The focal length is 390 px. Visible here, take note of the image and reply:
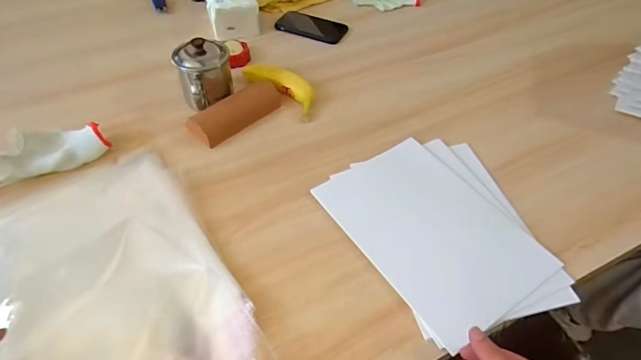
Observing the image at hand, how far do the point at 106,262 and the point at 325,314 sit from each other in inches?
10.81

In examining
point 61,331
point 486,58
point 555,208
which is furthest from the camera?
point 486,58

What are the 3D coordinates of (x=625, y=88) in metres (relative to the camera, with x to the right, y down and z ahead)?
(0.530, -0.160, 0.699)

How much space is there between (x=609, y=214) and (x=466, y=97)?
291 millimetres

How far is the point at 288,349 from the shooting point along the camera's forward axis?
413mm

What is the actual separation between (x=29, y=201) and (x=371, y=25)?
0.730m

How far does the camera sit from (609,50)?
788mm

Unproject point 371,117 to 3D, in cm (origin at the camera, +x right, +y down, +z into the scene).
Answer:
(8.7, -10.8, 67.6)

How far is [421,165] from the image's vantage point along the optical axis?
592 mm

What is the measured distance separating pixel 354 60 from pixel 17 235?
0.629 meters

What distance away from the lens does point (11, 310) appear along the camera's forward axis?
40.8cm

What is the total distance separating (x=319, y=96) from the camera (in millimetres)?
691

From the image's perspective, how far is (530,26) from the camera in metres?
0.866

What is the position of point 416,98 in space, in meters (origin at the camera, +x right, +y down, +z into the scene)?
(0.175, -0.149, 0.716)

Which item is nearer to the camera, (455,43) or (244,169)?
(244,169)

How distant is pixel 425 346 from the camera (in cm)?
42.1

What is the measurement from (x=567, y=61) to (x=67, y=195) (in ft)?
2.982

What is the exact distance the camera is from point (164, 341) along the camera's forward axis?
40.7cm

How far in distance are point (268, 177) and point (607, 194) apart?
1.629ft

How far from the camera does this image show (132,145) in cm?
60.0

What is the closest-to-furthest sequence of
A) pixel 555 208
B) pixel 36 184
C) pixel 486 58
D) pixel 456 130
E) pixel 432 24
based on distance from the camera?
pixel 36 184 → pixel 555 208 → pixel 456 130 → pixel 486 58 → pixel 432 24

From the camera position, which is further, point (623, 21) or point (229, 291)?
point (623, 21)

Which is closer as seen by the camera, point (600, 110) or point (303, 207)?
point (303, 207)
